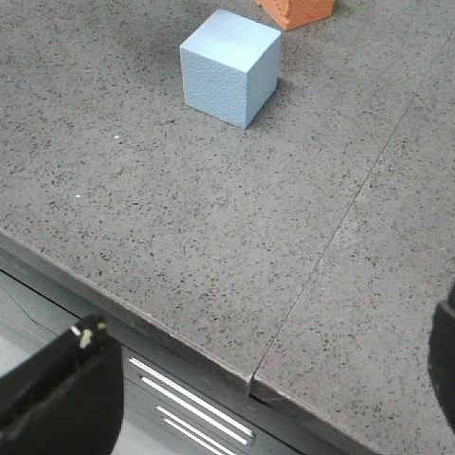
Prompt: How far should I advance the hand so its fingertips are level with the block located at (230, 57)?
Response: 27.7 centimetres

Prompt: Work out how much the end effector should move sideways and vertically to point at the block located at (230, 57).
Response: left by 2.9 centimetres, then up by 5.9 centimetres

